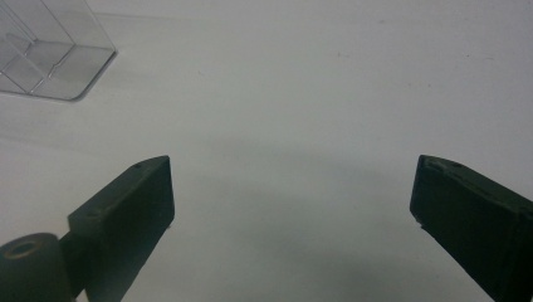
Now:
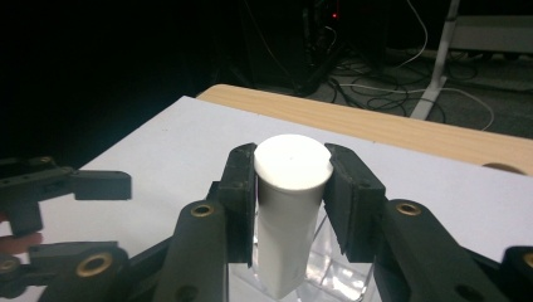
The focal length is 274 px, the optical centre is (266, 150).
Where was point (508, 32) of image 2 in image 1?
out of view
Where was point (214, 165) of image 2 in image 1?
out of view
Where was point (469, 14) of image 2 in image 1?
out of view
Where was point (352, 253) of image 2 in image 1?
on the gripper
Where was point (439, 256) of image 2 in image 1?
on the gripper
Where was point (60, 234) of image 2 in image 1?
out of view
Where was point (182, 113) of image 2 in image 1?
out of view
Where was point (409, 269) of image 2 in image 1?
on the gripper
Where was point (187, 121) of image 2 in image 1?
out of view
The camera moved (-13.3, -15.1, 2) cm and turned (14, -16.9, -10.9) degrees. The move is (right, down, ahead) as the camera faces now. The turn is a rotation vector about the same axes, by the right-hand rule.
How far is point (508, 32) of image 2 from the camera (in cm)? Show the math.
In image 1: out of view, so can't triangulate
Depth: about 123.8 cm
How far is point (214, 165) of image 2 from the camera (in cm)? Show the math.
In image 1: out of view, so can't triangulate
Depth: about 40.0 cm
